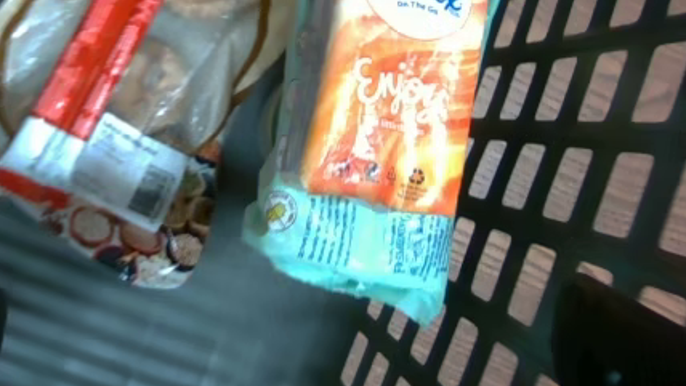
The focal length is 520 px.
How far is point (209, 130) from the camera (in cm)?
25.8
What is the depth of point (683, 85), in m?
0.150
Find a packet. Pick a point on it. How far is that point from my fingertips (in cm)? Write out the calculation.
Where the fingertips would meet: pixel (265, 301), depth ≈ 9.5 cm
Packet: pixel (377, 146), depth ≈ 15.1 cm
Forward = object depth - fingertip depth = 15.1 - 9.5 = 5.6 cm
Right of the fingertips ≈ 3.2 cm
Down from the fingertips ≈ -2.5 cm
Straight-line distance = √(forward² + right² + down²) = √(5.6² + 3.2² + (-2.5)²) = 6.9 cm
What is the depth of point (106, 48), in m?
0.236
